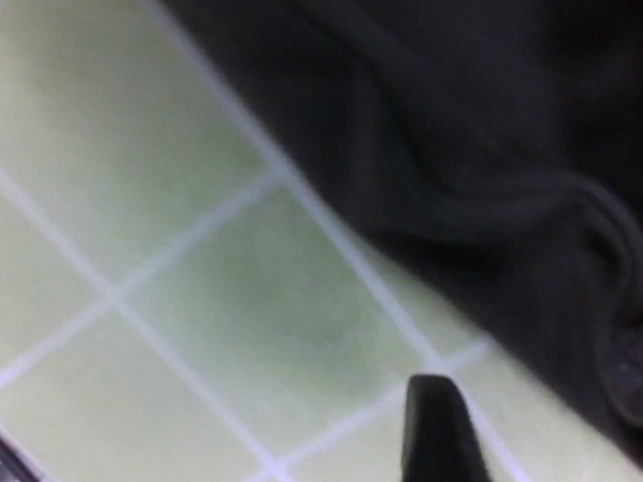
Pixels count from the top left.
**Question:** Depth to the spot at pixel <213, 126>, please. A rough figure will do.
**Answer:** 5 inches

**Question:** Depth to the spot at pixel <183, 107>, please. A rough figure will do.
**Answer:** 5 inches

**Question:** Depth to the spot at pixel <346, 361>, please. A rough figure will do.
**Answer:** 5 inches

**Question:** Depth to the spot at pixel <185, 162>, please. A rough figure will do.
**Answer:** 5 inches

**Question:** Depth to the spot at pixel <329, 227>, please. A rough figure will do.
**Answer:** 5 inches

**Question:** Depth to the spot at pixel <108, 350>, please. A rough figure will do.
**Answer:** 5 inches

